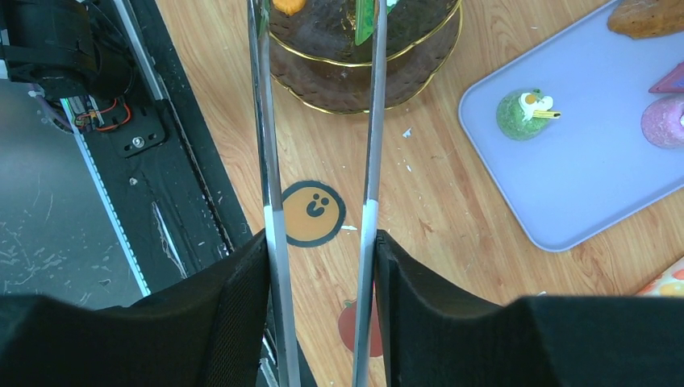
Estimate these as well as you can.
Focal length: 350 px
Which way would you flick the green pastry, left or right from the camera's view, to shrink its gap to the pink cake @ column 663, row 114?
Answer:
Right.
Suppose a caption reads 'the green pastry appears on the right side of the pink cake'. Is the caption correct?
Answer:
No.
